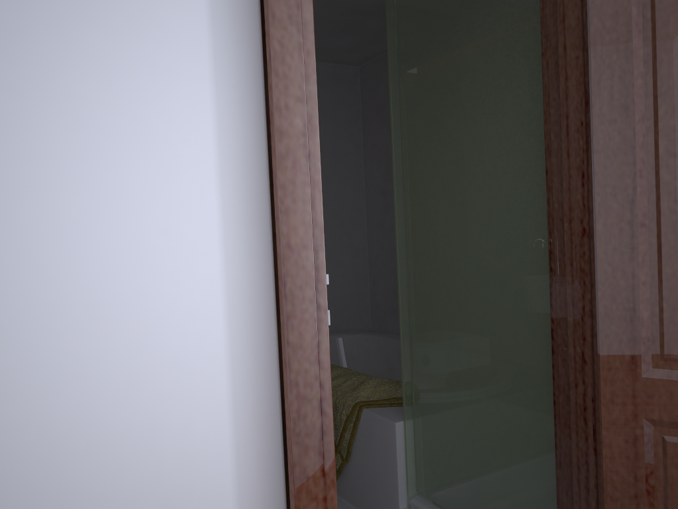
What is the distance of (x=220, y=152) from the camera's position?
3.03 ft

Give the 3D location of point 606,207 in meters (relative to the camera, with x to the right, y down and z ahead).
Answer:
(0.58, -0.10, 1.28)

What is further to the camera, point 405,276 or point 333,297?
point 333,297

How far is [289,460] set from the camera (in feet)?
3.09

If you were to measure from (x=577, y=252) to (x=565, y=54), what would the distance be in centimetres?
46

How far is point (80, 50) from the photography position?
0.82 metres

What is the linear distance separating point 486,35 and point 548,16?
0.33 meters

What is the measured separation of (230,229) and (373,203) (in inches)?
127

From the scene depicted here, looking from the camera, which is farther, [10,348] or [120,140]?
[120,140]

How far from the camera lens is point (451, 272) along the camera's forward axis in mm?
1943

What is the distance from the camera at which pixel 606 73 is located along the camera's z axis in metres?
1.26

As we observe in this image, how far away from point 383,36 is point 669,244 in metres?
2.67

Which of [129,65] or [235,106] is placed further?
[235,106]

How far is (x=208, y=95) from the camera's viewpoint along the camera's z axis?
912mm

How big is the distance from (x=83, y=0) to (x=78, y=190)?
265mm

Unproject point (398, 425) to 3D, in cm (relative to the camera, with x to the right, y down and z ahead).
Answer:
(22, 63, 218)

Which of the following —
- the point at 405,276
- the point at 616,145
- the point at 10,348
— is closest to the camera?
the point at 10,348

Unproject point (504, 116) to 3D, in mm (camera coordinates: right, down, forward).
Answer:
(479, -398, 1702)

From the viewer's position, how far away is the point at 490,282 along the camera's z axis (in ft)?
5.88

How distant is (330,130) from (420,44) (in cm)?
207

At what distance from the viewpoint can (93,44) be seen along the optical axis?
32.6 inches

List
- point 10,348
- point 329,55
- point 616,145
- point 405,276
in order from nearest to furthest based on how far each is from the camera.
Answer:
point 10,348 → point 616,145 → point 405,276 → point 329,55

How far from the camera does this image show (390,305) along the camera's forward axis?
400cm
